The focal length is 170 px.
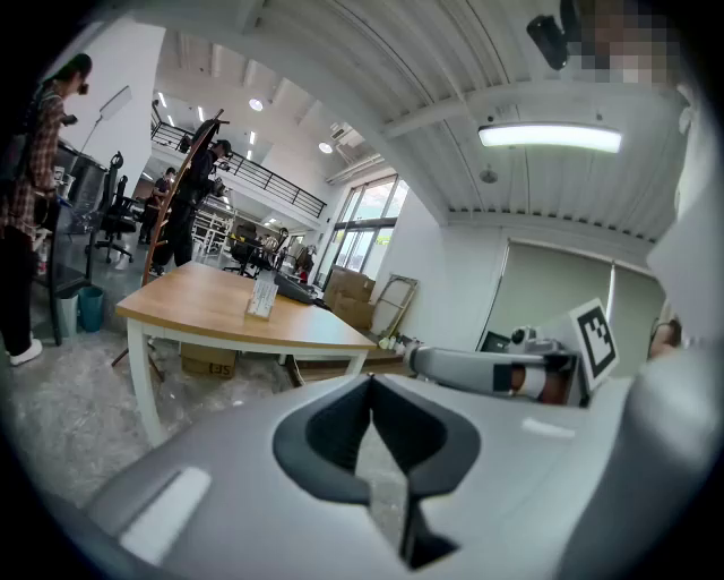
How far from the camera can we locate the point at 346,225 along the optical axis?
5.521 metres

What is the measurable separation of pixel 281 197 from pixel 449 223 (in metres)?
5.733

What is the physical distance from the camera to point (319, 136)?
4.240m

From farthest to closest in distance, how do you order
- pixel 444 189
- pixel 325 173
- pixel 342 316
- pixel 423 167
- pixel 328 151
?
pixel 325 173
pixel 328 151
pixel 342 316
pixel 444 189
pixel 423 167

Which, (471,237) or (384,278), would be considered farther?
(384,278)

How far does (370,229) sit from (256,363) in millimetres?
4381

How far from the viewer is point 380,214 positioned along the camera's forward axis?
4.568m

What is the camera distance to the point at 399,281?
3267 mm

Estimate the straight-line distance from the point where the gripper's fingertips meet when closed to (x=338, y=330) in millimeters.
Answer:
790

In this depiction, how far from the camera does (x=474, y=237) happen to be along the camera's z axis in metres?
2.477

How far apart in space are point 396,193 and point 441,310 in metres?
3.585

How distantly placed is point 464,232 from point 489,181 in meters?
1.200

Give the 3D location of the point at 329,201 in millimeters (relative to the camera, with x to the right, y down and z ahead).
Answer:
(-1456, -3759, 6471)

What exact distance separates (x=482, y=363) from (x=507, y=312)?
2.777 m

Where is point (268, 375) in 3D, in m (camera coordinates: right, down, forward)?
(-0.797, 0.689, 1.222)

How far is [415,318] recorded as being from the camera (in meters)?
2.865

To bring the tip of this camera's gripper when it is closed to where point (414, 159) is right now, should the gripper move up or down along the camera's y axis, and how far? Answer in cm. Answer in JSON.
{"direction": "up", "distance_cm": 182.4}

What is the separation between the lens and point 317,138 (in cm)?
436.4

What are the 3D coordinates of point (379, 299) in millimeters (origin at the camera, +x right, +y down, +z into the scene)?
(289, 148, 3405)

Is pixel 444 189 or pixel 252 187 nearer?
pixel 444 189

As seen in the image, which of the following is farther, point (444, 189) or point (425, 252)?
point (425, 252)

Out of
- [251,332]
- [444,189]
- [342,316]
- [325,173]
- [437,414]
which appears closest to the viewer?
[437,414]

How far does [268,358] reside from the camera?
144.1 cm

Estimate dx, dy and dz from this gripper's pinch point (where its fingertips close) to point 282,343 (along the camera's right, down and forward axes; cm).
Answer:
(-28.9, 12.2, 42.3)

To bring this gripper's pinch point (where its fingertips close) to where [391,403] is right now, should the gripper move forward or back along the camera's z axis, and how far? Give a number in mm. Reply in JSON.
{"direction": "back", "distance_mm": 25}

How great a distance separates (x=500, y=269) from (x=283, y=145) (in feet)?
23.484

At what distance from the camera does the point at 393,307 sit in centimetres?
314.8
